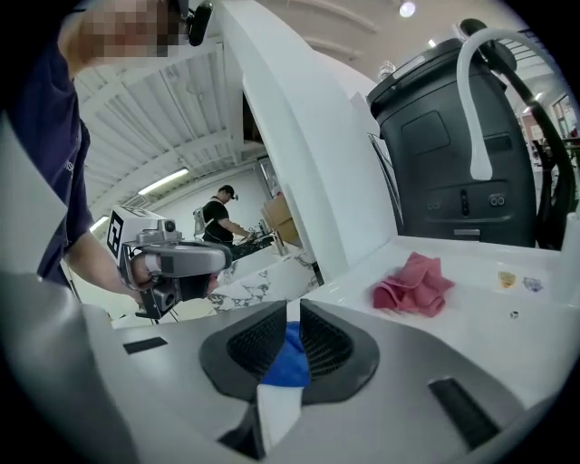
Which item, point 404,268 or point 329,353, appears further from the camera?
point 404,268

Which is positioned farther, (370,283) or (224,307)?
(224,307)

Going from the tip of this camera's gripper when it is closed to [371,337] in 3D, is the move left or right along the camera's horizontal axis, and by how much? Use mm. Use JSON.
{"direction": "right", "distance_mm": 48}

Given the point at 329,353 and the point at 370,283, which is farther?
the point at 370,283

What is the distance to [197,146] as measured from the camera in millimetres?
1980

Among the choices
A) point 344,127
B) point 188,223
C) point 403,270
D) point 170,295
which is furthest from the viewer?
point 188,223

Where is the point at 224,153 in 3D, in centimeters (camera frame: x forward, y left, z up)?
(269.7, 155.6, 189.2)

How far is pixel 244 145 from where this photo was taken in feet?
8.167

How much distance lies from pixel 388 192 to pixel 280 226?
44.79 inches

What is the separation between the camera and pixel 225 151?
2639 millimetres

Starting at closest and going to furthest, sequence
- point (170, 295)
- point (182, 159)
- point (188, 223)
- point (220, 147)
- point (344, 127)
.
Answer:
point (170, 295), point (344, 127), point (182, 159), point (220, 147), point (188, 223)

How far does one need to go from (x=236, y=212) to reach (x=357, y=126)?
137.05 inches

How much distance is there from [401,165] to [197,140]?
10.092ft

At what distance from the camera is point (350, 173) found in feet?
1.078

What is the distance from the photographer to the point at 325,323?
75 millimetres

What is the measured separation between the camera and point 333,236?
0.368 meters

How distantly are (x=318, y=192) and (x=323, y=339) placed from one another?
13.17 inches

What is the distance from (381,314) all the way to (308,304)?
24.1 centimetres

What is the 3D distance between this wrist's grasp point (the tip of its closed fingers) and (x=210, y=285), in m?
0.130

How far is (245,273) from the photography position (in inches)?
31.57

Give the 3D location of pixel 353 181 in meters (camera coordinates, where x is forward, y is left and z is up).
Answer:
(0.333, -0.166, 0.144)

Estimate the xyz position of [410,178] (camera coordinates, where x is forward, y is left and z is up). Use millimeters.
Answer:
(413, -461, 221)

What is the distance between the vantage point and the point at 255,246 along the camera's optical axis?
1.384m

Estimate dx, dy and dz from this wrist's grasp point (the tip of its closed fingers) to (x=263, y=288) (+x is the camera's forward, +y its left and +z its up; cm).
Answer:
(42.4, 10.9, -16.3)

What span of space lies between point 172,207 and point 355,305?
432.9cm

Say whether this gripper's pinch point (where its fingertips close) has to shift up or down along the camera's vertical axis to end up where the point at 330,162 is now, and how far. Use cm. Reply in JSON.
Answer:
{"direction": "up", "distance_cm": 23.5}

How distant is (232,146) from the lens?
7.733 ft
